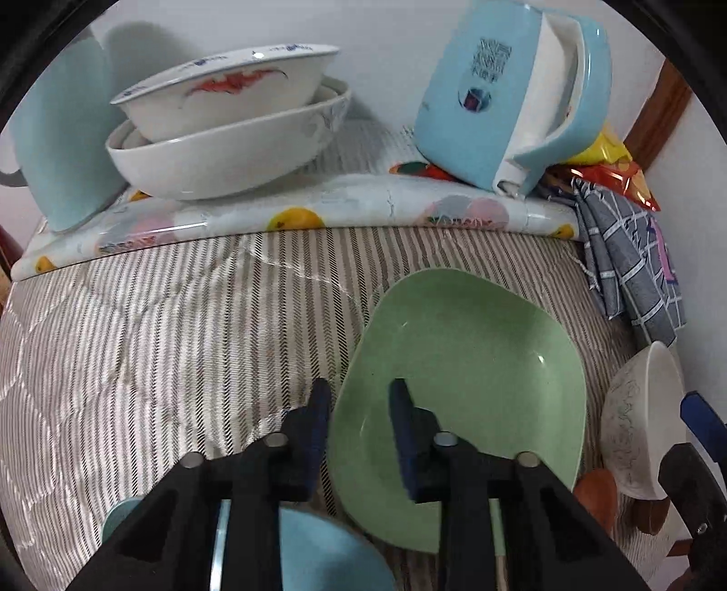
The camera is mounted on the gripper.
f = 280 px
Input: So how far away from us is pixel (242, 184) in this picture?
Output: Maybe 15.0 centimetres.
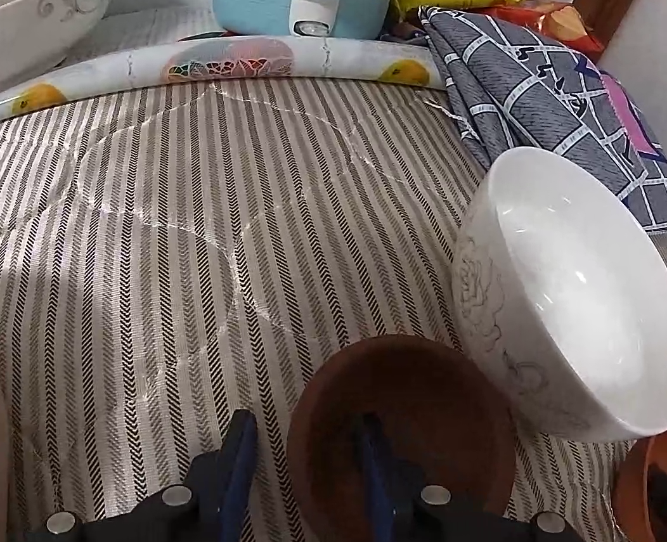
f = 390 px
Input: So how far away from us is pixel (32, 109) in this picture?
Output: Maybe 17.7 centimetres.
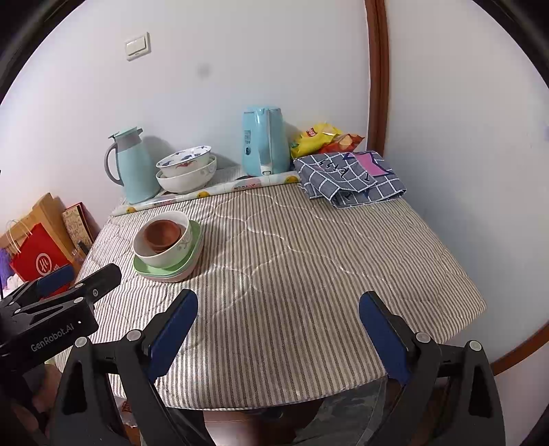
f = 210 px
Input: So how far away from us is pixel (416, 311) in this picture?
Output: Maybe 27.2 centimetres.
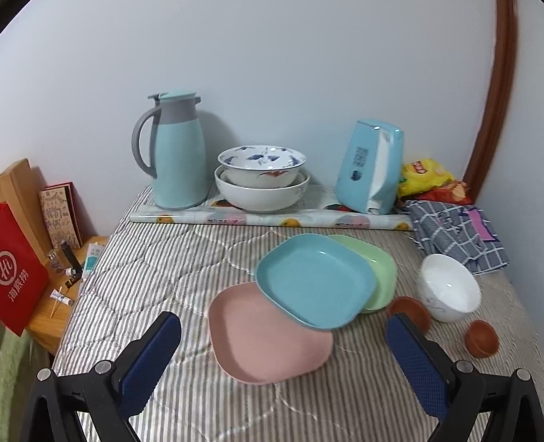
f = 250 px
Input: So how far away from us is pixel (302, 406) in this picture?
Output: Maybe 21.3 centimetres.
